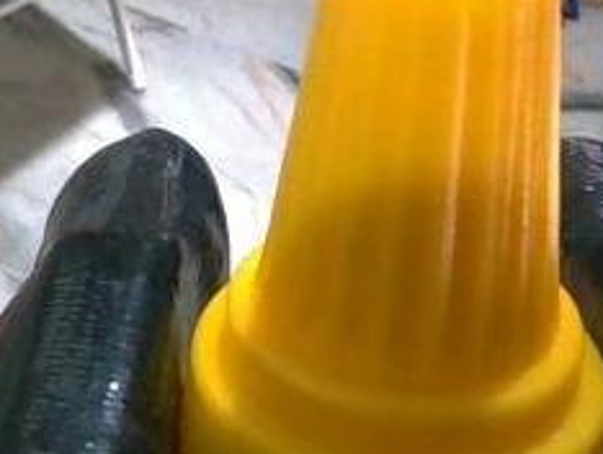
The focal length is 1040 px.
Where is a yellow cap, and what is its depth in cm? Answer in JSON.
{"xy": [398, 269], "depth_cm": 6.2}
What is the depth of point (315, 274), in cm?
6.3
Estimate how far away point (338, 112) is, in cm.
6.4
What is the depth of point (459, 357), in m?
0.062
